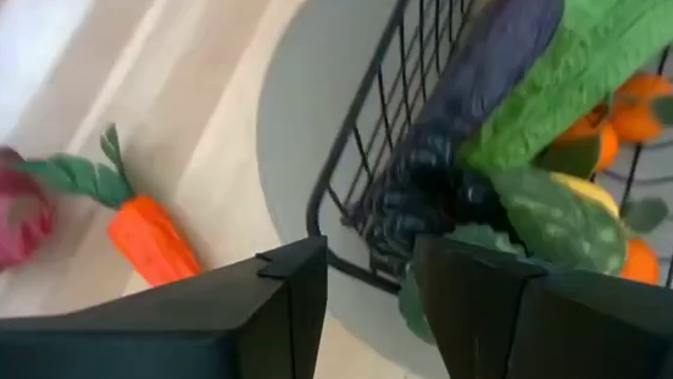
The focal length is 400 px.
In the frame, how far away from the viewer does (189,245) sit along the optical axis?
294mm

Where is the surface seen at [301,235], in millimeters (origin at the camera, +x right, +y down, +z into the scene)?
(-27, 35, 298)

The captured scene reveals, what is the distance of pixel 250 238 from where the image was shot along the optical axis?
11.71 inches

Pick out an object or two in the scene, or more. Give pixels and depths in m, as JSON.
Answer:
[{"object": "orange carrot", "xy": [154, 235], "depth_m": 0.269}]

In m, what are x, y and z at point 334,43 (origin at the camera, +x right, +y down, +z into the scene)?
(-0.002, -0.130, 0.350)

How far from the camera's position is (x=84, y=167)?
274mm

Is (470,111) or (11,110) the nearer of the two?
(470,111)

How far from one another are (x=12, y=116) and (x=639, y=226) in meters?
0.51

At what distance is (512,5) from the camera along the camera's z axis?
0.21m

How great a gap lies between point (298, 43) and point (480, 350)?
32.4cm

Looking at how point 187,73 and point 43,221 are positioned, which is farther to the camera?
point 187,73

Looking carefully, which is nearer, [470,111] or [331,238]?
[470,111]

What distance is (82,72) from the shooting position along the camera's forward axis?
33.4 centimetres

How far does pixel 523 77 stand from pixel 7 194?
32.0 cm

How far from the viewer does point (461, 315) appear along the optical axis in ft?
0.27

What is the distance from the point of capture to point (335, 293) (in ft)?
0.94

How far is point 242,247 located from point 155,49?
0.20m

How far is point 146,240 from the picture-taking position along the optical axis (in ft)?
0.88
